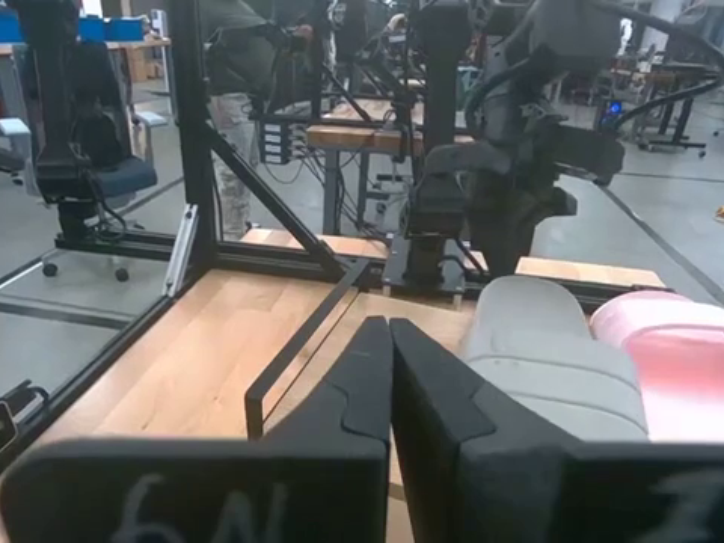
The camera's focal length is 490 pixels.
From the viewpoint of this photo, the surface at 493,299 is 345 mm away.
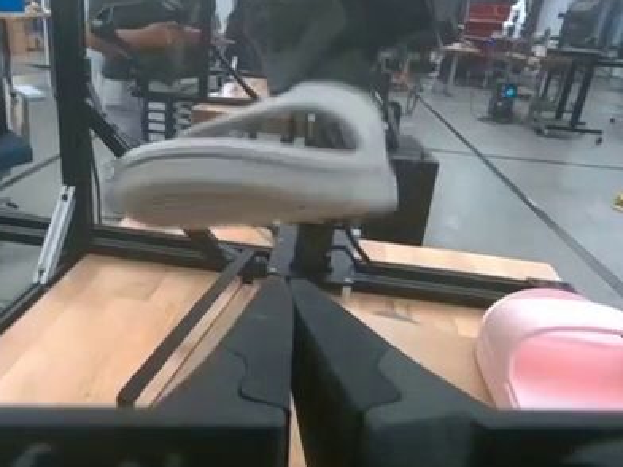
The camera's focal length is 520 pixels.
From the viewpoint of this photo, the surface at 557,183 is 4258 mm away.
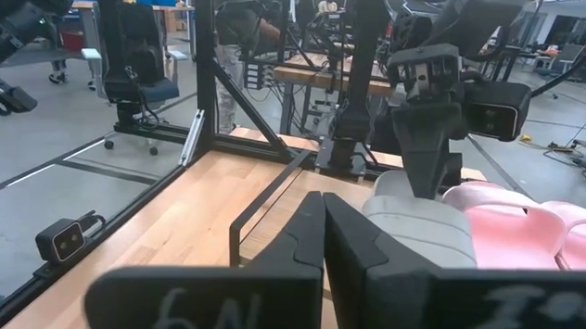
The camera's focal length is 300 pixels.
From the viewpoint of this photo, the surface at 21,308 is 374 mm away.
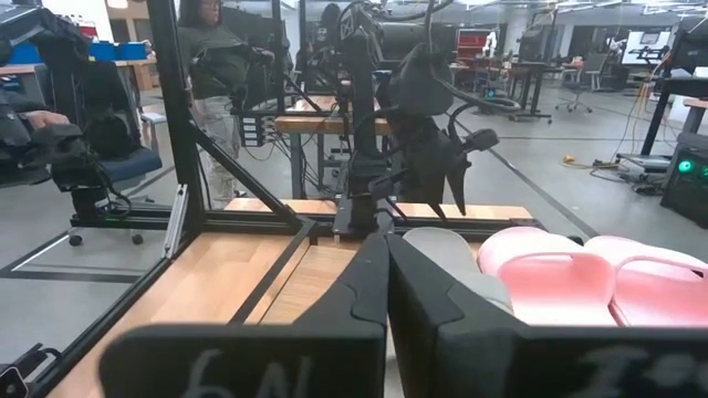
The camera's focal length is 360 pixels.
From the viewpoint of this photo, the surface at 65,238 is 2428 mm away.
